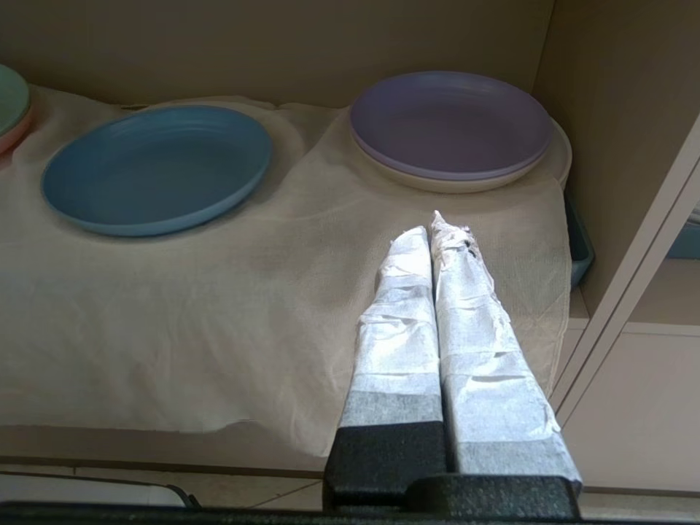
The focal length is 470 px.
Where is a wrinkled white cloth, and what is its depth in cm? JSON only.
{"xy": [141, 313], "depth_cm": 42.9}
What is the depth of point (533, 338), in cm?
44.8
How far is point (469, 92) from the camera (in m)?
0.553
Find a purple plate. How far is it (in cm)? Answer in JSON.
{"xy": [450, 123], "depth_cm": 51.4}
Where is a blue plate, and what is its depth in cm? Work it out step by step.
Pixel: (156, 168)
Opposite edges: (42, 191), (272, 153)
Apparent size = sqrt((272 - 42)**2 + (191 - 153)**2) = 233 px
Actual size ~ 20.5 cm
Depth = focal length * actual size / apparent size = 470 * 20.5 / 233 = 41.4 cm
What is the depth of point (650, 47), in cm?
37.2
